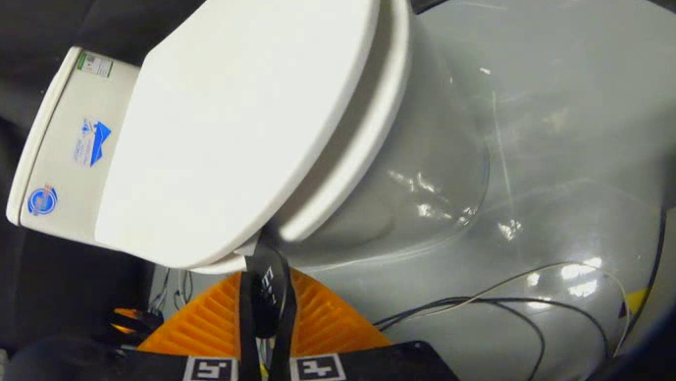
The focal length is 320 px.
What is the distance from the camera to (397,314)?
45.0 cm

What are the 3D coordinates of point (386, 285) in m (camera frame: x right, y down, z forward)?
(0.082, 0.172, 0.490)

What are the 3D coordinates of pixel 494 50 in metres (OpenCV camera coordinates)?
(0.262, -0.230, 0.418)

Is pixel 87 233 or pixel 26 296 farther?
pixel 26 296

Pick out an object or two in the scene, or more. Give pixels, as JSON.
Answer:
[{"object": "toilet lid", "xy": [247, 89]}, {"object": "seat", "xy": [359, 149]}]

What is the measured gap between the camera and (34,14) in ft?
1.303

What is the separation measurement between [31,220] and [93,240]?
4.21 inches

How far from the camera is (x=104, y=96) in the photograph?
1.338 feet

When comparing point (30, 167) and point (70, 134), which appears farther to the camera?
point (70, 134)

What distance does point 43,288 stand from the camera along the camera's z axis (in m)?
0.777

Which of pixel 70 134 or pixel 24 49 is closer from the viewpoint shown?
pixel 70 134

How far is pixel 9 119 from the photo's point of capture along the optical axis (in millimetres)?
704

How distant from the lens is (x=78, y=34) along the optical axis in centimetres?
51.8

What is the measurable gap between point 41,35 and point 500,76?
106.1 cm

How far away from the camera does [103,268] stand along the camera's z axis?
1.033 metres

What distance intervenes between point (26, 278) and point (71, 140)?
0.929 m

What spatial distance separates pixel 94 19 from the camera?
483mm

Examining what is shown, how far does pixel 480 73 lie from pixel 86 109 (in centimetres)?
63.4
